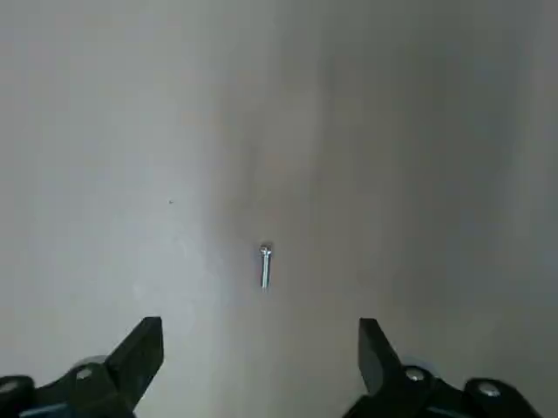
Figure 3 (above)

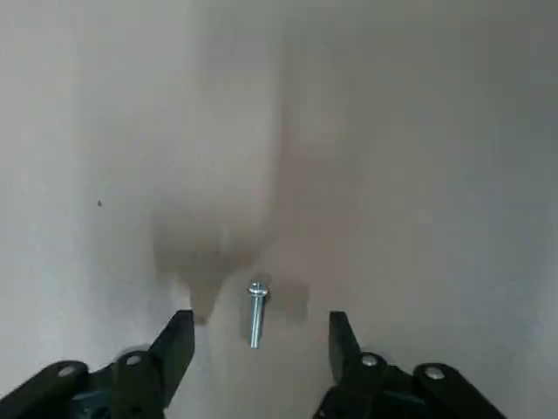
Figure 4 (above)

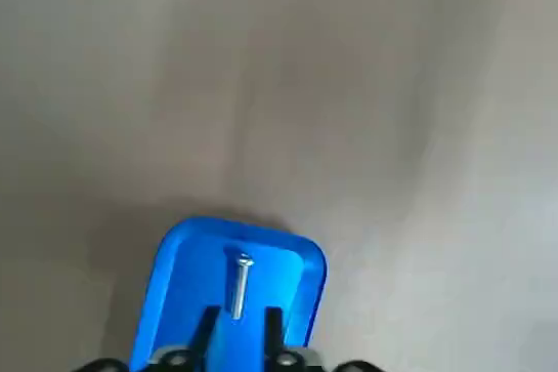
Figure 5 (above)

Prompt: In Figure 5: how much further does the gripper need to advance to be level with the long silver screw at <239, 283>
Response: Around 0.030 m to go.

